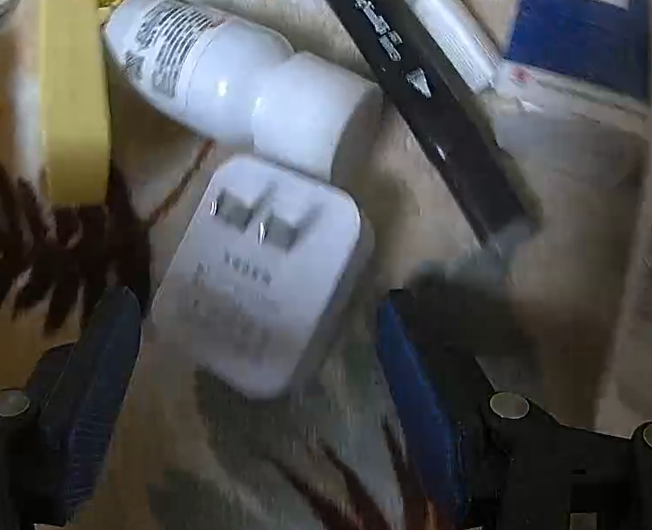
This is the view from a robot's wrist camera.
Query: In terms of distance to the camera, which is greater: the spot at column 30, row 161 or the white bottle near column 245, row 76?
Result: spot at column 30, row 161
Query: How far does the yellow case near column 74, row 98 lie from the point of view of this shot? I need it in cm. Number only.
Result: 12.6
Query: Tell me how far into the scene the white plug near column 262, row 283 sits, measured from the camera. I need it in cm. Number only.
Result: 12.2
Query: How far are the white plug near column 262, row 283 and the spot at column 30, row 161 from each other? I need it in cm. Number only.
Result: 11.7
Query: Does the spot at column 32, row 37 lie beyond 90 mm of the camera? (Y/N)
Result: Y
